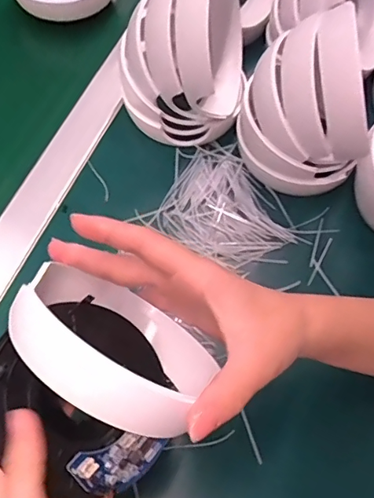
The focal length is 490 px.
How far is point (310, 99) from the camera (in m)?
0.350
